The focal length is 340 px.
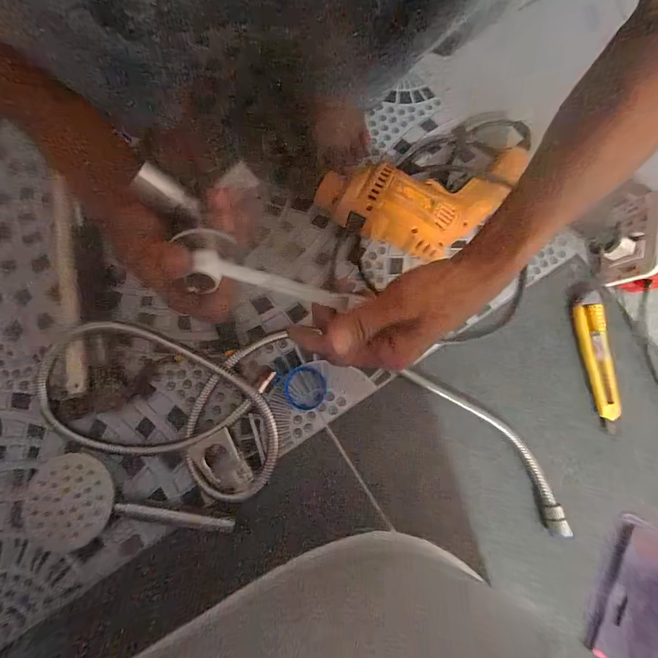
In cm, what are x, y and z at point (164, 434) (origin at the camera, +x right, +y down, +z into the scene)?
(-18.8, 12.0, 38.6)

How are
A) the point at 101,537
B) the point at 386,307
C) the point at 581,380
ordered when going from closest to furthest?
the point at 386,307
the point at 101,537
the point at 581,380

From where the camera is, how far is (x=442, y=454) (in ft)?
1.30

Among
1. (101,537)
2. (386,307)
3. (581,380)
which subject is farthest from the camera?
(581,380)

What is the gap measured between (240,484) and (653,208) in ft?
1.85

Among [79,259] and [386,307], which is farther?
[79,259]

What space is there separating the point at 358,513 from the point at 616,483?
29.2cm

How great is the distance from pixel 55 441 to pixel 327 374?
307 millimetres

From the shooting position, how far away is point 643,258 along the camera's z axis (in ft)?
1.27

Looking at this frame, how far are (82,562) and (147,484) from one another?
0.10 meters

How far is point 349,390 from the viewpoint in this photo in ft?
1.32

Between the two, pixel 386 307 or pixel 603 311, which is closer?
pixel 386 307

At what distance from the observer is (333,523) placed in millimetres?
378

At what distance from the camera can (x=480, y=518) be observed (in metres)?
0.38

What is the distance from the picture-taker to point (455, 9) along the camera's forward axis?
22.3 cm

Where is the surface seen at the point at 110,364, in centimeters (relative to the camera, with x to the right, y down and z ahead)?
(-25.4, 4.1, 39.3)

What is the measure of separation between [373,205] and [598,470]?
15.58 inches

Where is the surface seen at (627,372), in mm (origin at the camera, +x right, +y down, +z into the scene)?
(355, 52, 402)

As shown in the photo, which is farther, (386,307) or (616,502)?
(616,502)

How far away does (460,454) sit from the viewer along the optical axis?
397 millimetres

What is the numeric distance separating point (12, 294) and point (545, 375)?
0.66 meters

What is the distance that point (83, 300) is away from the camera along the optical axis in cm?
40.5

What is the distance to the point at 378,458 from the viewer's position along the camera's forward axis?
0.39 metres
